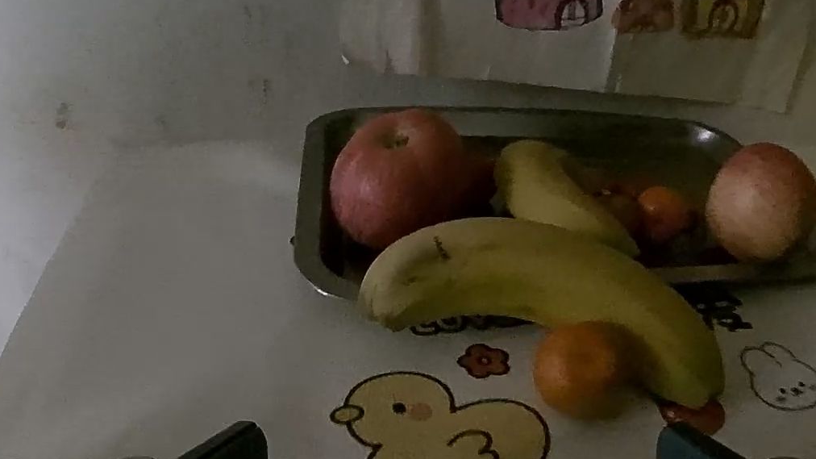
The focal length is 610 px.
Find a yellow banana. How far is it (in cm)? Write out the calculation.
Location: (475, 266)
Endpoints: (381, 253), (715, 340)
Size in pixels = √((715 − 381)² + (340 − 253)²) = 345 px
Real size ≈ 13.0 cm
Depth = focal length × real size / size in pixels = 610 × 13.0 / 345 = 23.0 cm
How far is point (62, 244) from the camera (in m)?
0.276
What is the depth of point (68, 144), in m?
0.358
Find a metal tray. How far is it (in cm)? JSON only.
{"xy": [680, 153], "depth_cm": 42.0}
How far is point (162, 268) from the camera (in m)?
0.265
